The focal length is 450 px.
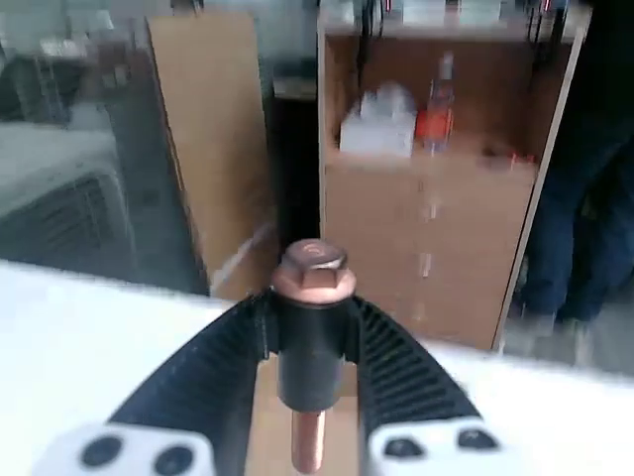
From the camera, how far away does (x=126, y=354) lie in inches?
16.01

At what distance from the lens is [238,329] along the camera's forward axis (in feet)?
0.378

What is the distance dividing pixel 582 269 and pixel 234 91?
116.5 cm

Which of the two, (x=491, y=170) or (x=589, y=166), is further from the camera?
(x=589, y=166)

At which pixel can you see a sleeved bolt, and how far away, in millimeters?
(309, 342), 129 millimeters

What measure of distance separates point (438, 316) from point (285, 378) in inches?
48.63

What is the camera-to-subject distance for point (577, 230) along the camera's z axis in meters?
1.386

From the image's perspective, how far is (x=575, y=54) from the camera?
0.870 metres

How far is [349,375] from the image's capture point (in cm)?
34.8

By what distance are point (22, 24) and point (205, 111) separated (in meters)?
0.440

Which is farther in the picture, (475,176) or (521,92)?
(521,92)

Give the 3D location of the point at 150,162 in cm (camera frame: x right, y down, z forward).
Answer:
(-41.1, -17.8, 104.5)

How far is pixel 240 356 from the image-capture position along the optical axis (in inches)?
4.17

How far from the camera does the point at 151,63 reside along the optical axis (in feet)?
3.094

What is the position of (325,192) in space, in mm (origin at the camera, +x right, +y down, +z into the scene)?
(-3, -119, 1166)

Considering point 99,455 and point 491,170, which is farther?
point 491,170

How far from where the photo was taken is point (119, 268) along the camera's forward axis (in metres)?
1.059

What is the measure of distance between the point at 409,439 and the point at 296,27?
1816 mm
